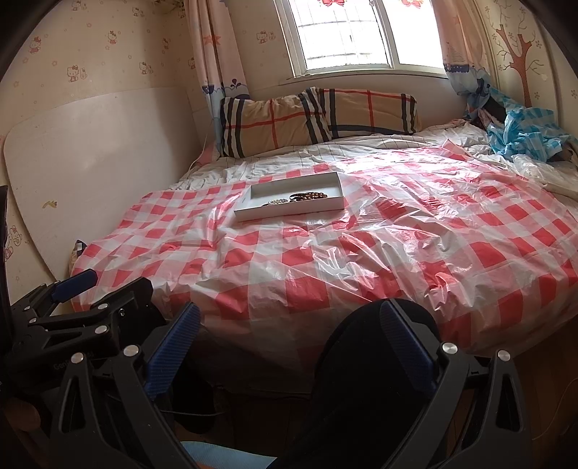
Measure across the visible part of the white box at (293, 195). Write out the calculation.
Actual size: about 30.9 cm
Endpoints: (237, 202), (342, 190)
Apparent size = sqrt((342 - 237)^2 + (202 - 190)^2) = 106 px
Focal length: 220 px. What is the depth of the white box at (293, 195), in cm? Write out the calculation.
Depth = focal length * actual size / apparent size = 220 * 30.9 / 106 = 64.1 cm
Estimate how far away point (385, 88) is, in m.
1.051
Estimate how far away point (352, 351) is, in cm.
20.7
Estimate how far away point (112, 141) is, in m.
0.699
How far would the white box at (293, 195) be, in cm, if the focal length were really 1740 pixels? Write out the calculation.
Depth = focal length * actual size / apparent size = 1740 * 30.9 / 106 = 507.2 cm
